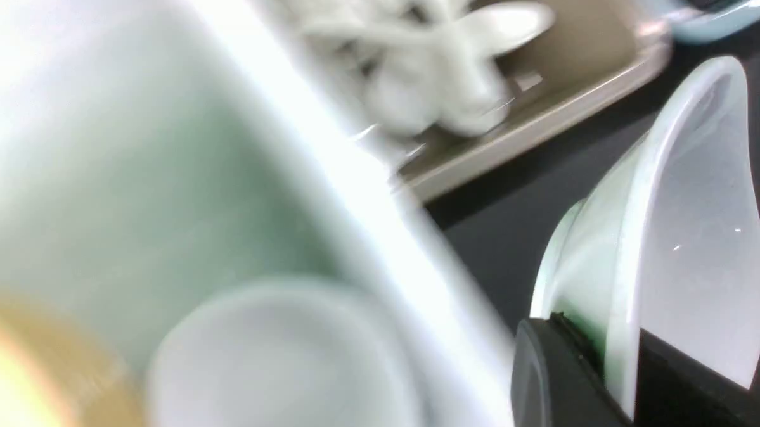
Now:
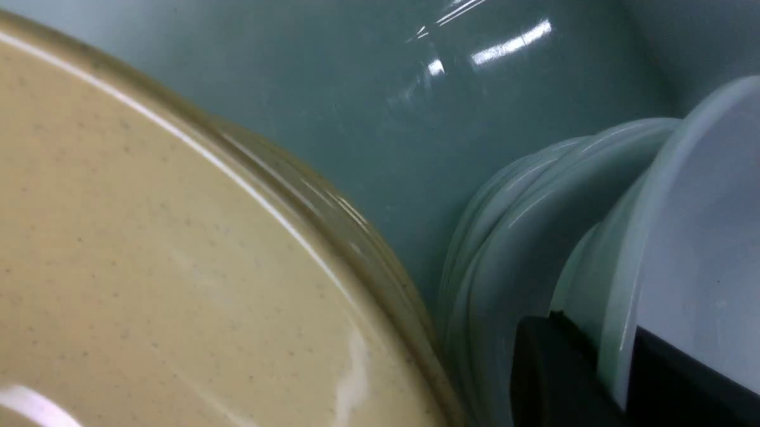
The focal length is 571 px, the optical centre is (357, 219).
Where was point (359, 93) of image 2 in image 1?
[150, 266]
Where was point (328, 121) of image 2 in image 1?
[126, 285]
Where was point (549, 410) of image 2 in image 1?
on the gripper
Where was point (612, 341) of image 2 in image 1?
moved
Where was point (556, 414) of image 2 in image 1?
on the gripper
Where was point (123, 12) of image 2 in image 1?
out of view
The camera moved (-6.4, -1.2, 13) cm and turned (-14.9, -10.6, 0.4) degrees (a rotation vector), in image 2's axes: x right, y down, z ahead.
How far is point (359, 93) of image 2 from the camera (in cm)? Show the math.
In image 1: (150, 266)
Lens distortion: small
Corrected for the turn = (150, 266) rotated by (14.9, 10.6, -0.4) degrees = (262, 118)
Shift in x = 262 - 359 = -97 px
Pixels from centre = 262 - 357 = -95 px
Depth = (focal length · move right - pixels from centre · move ahead) / shift = (571 · (-6.4) - (-95) · 13) / (-97) = (-3654.4 - (-1235)) / (-97) = -2419.4 / (-97) = 24.9 cm
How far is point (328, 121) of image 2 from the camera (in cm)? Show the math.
In image 1: (126, 285)
Lens distortion: small
Corrected for the turn = (126, 285) rotated by (14.9, 10.6, -0.4) degrees = (241, 137)
Shift in x = 241 - 328 = -87 px
Pixels from centre = 241 - 357 = -116 px
Depth = (focal length · move right - pixels from centre · move ahead) / shift = (571 · (-6.4) - (-116) · 13) / (-87) = (-3654.4 - (-1508)) / (-87) = -2146.4 / (-87) = 24.7 cm
